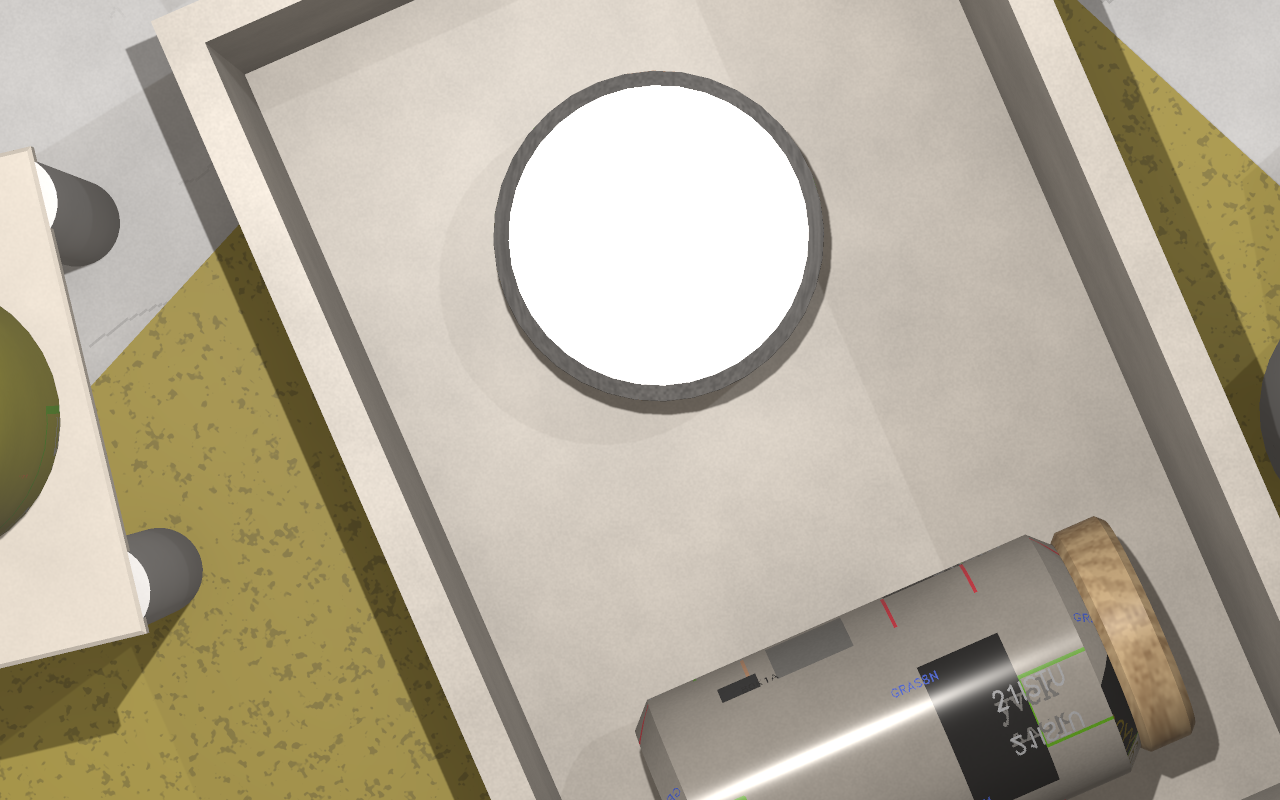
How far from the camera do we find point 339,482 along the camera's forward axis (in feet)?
4.200

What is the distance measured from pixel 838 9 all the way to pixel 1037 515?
0.143 m

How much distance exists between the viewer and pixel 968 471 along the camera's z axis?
4.190ft

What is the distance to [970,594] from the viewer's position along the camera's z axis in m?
1.224

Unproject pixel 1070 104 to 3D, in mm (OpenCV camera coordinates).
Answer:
(103, -71, 1160)

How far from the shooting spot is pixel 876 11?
1.277 metres

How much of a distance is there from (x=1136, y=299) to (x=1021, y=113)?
9.5 centimetres

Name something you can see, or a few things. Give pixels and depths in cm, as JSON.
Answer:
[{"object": "can", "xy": [658, 236], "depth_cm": 124.2}]

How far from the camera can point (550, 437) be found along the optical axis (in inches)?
50.28

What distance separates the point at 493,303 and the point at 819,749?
15.5 cm

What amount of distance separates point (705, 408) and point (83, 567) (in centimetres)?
20.4

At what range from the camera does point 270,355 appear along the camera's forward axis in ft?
4.200

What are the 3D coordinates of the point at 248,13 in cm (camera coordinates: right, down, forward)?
(-9.4, -9.3, 116.0)

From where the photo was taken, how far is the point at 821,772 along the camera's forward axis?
3.973 ft

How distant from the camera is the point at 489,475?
4.190 ft
